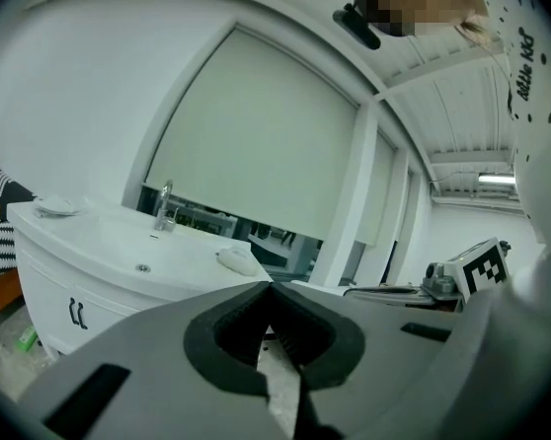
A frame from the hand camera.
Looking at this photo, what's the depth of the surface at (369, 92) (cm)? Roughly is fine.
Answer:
The surface at (369, 92) sits about 120 centimetres away.
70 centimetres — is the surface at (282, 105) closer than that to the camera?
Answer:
No
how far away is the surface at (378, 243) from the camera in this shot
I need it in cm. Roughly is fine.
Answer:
Approximately 188 centimetres.
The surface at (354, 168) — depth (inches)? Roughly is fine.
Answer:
I'd estimate 53 inches.
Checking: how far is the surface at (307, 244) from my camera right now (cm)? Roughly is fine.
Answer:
Maybe 174 centimetres.
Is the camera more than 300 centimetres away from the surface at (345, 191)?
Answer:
No
